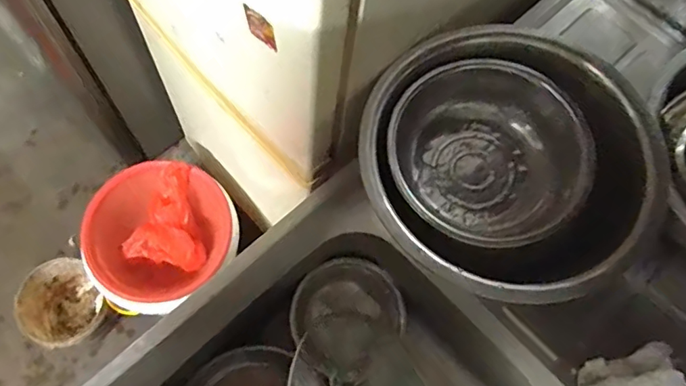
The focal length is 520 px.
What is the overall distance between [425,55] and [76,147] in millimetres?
1254

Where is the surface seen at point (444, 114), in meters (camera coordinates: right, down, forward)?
(0.136, -0.106, 0.712)

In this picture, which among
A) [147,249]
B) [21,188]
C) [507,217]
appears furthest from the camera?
[21,188]

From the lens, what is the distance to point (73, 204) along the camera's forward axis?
1.508 meters

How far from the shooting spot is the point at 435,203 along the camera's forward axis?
2.278 feet

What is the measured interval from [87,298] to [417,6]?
4.025 feet

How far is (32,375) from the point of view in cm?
130.3

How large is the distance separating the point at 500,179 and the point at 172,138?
111.0cm

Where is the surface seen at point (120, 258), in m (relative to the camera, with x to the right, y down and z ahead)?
(-0.497, 0.146, 1.134)

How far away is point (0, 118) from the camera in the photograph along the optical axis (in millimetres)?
1642

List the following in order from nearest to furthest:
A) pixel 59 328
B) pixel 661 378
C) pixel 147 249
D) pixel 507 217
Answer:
1. pixel 661 378
2. pixel 507 217
3. pixel 147 249
4. pixel 59 328

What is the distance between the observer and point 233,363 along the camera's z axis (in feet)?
2.250

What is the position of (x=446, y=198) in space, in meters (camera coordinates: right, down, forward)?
(0.137, 0.007, 0.706)

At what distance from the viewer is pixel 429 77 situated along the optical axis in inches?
26.21

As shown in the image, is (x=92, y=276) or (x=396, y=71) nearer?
(x=396, y=71)

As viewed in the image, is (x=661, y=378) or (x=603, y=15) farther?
(x=603, y=15)

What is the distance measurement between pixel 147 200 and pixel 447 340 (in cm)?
70.6

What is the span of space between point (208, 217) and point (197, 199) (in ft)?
0.168

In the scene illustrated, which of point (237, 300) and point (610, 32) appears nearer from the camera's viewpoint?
point (237, 300)

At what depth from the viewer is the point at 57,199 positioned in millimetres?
1487

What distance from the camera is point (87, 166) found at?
5.018ft

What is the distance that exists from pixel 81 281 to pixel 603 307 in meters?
1.275

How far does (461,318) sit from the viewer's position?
821 mm
